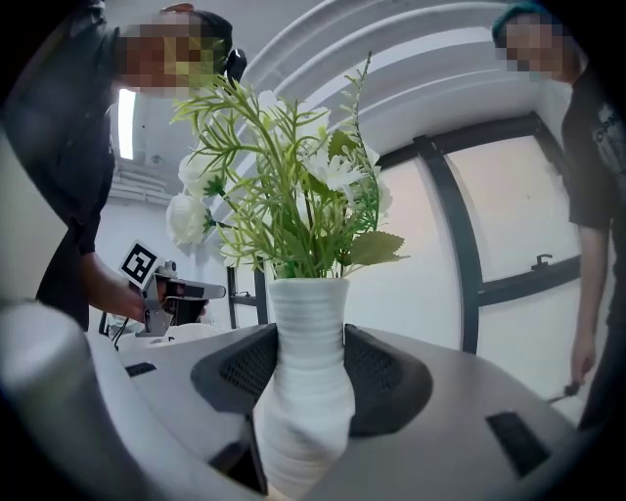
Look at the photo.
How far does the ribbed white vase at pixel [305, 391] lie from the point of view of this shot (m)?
0.086
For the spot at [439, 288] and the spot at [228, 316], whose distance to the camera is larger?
spot at [228, 316]
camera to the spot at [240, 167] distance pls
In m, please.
1.004
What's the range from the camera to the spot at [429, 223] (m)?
0.658
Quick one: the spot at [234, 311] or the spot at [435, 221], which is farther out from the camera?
spot at [234, 311]
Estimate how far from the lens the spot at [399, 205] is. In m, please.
0.766
